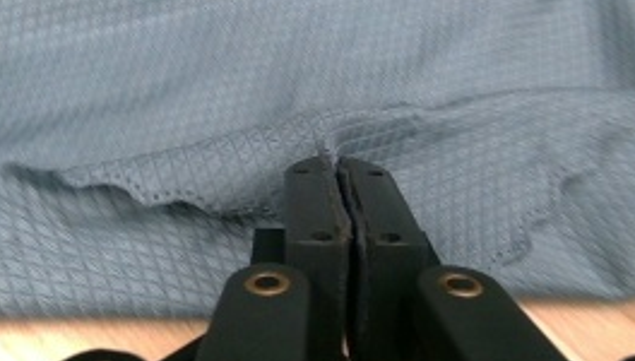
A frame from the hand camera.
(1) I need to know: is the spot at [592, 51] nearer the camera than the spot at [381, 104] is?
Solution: No.
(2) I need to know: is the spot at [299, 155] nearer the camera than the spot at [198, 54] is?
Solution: Yes.
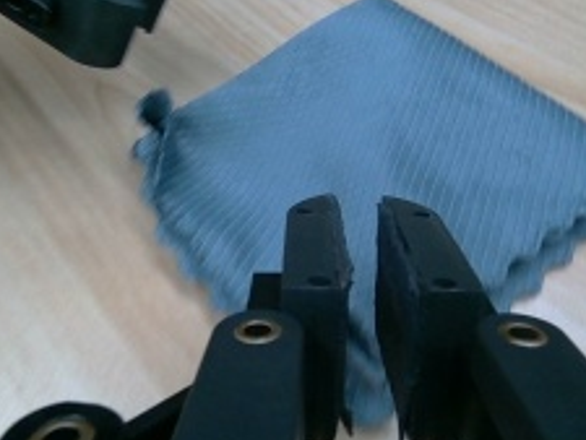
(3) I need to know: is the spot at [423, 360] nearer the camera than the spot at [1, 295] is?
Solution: Yes.
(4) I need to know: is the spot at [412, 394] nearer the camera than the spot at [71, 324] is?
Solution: Yes.
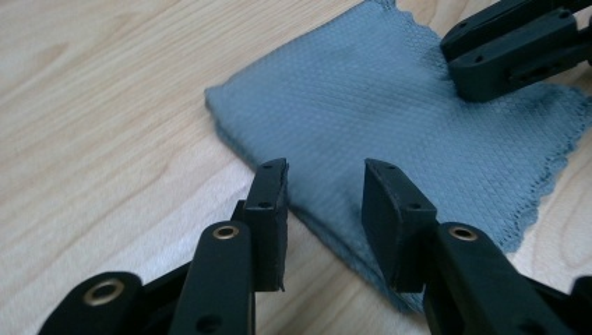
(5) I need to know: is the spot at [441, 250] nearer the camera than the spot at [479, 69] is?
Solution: Yes.
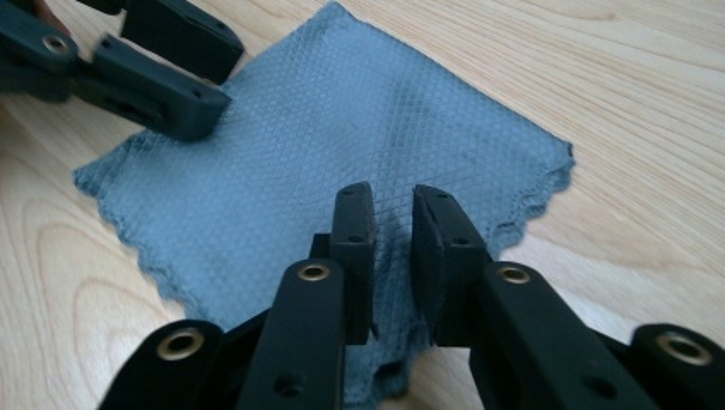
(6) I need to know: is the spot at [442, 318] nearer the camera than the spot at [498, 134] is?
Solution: Yes.
